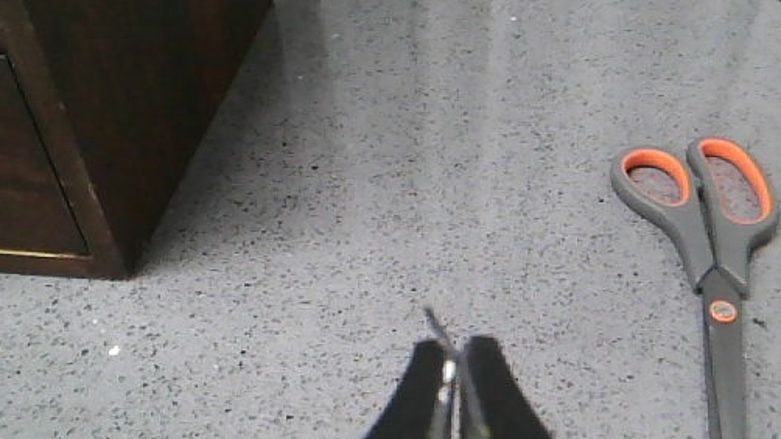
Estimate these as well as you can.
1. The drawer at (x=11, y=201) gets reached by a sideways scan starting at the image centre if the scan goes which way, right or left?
Left.
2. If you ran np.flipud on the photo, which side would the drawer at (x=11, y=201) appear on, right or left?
Left.
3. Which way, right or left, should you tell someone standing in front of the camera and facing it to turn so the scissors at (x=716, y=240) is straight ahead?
Left.
